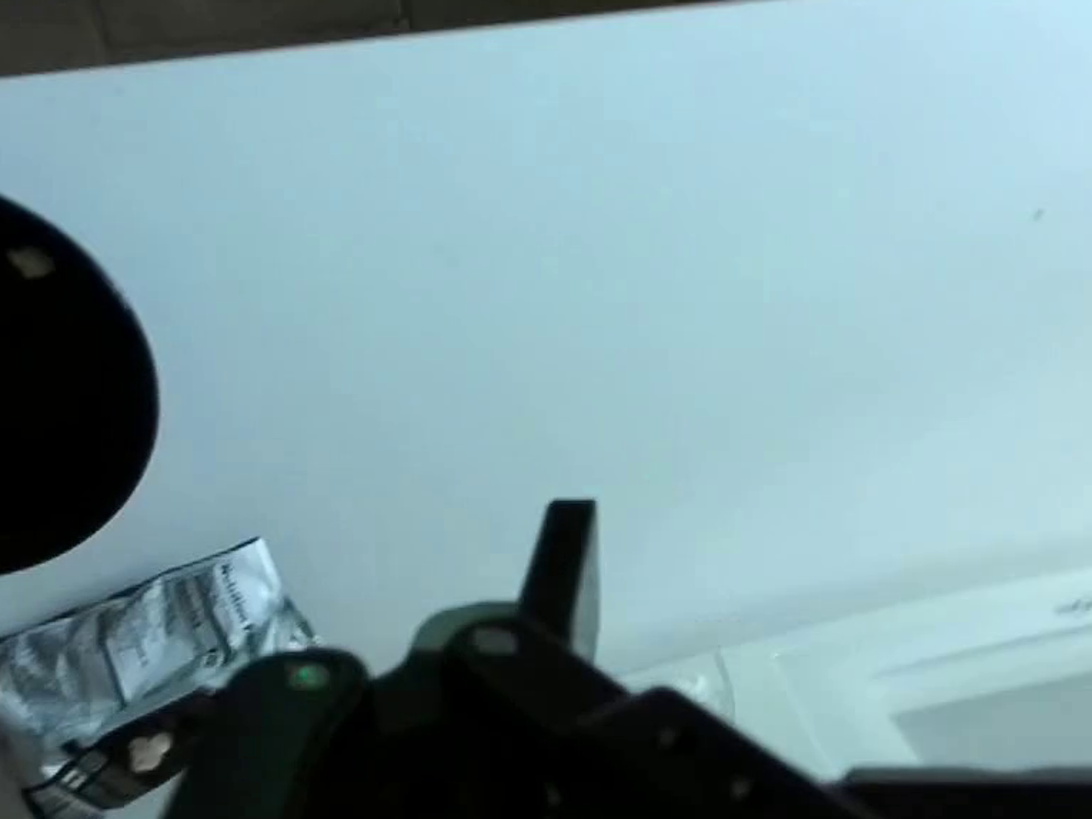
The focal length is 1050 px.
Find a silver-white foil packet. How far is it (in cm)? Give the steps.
Pixel: (84, 689)
Endpoints: (2, 761), (272, 562)
Apparent size = √((272 − 2)² + (761 − 562)²) = 335 px
Physical size ≈ 16.0 cm
Distance from the camera = focal length × physical size ÷ apparent size = 1050 × 16.0 ÷ 335 = 50.1 cm
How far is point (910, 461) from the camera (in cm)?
62.0
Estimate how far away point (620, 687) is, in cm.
10.2
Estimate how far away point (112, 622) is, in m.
0.509
